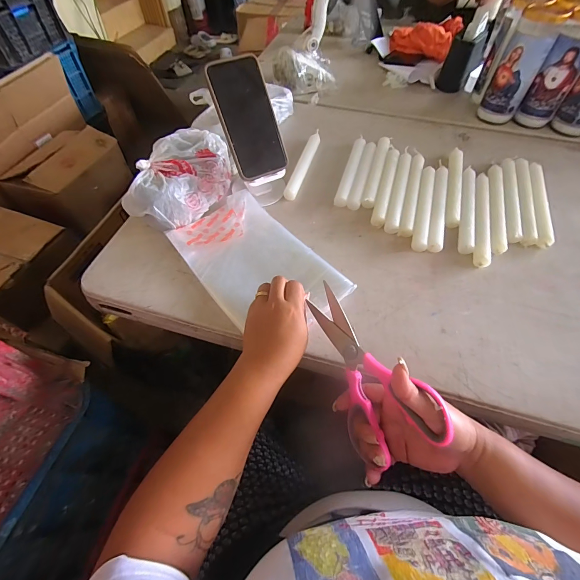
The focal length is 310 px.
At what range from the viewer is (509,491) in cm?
28.6

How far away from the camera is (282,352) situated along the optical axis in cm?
33.7

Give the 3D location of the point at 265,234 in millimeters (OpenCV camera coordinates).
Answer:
(-38, -86, 486)

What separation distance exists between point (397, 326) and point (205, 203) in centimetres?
35.5

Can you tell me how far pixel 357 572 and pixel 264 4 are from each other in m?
2.367

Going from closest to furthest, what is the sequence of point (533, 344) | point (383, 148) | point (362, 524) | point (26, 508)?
point (362, 524) → point (533, 344) → point (26, 508) → point (383, 148)

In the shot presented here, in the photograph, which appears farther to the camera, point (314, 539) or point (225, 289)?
point (225, 289)

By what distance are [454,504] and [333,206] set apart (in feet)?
1.558

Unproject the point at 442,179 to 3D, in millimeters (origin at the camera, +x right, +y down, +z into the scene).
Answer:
(264, -191, 543)

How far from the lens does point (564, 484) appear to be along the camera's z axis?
0.282 meters

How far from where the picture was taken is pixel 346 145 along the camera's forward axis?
24.59 inches

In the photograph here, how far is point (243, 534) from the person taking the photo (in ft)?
1.336

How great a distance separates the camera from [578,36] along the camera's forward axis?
1.832 ft

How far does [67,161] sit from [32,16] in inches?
28.59

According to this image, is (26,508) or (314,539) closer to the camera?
(314,539)

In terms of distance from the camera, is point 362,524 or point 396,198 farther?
point 396,198

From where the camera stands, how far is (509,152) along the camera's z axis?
60.0 cm

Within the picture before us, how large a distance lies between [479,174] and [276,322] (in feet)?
1.571

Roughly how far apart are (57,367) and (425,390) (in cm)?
56.5

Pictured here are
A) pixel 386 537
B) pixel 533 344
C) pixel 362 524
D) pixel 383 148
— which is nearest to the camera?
pixel 386 537

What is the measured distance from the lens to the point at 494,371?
0.381 meters

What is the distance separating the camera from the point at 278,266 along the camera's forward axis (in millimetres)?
445

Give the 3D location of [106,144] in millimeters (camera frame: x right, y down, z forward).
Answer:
(-804, -638, 1370)
